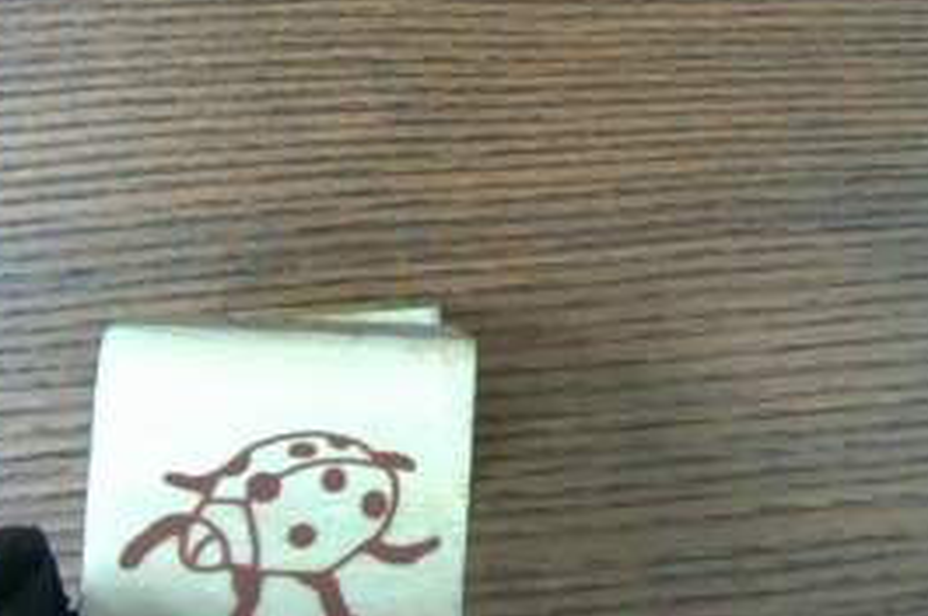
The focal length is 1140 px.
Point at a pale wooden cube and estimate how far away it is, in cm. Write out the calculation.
Location: (281, 418)
Endpoints: (89, 496), (467, 515)
Span in the image = sqrt((467 - 89)**2 + (515 - 496)**2) = 378 px
Physical span ~ 3.0 cm
Distance from the camera = focal length * physical span / span in the image = 1140 * 3.0 / 378 = 9.0 cm
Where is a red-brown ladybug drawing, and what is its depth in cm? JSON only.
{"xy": [295, 505], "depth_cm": 9.2}
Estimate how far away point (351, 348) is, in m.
0.094
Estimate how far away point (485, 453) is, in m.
0.155
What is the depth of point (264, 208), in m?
0.152
